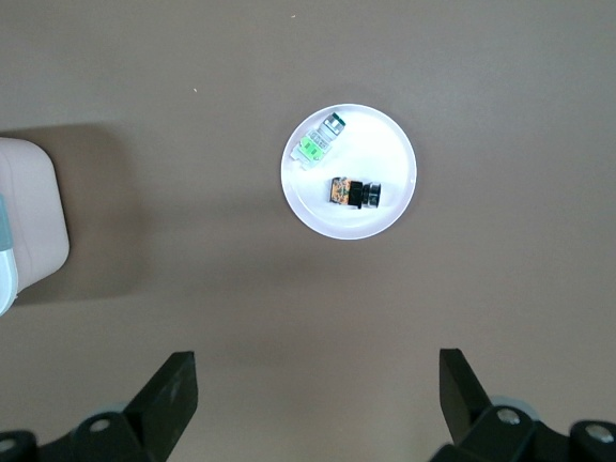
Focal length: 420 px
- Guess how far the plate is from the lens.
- 22.5 in
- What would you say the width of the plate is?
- 7.3 in
